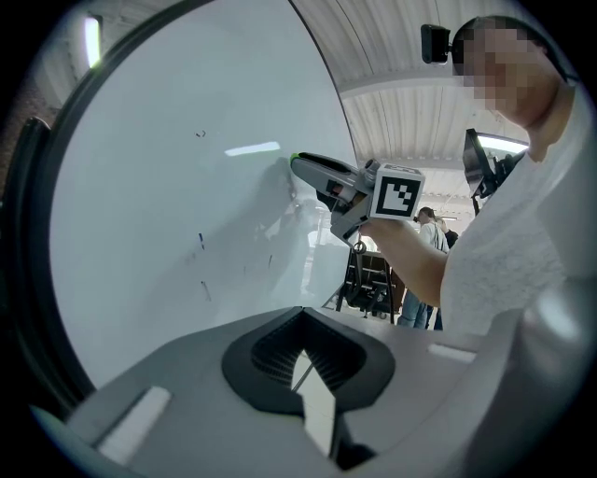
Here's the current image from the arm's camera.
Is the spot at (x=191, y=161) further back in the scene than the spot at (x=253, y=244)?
No
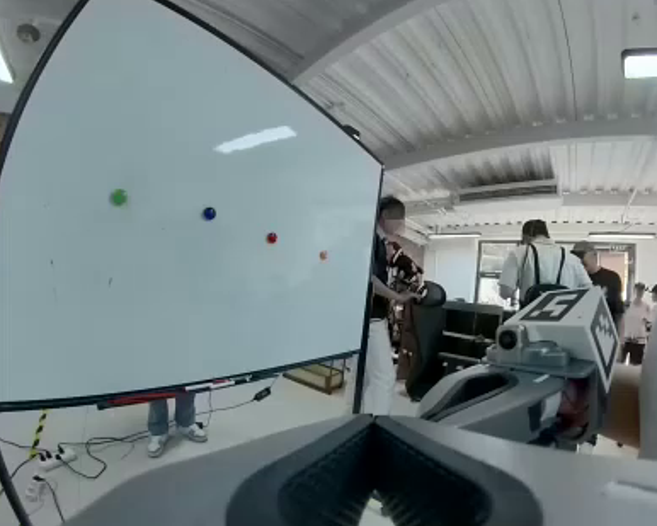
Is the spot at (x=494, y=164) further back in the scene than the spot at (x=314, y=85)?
Yes
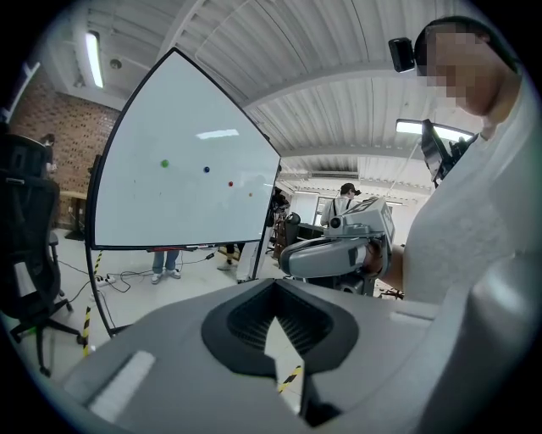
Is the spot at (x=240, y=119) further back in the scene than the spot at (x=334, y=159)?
No
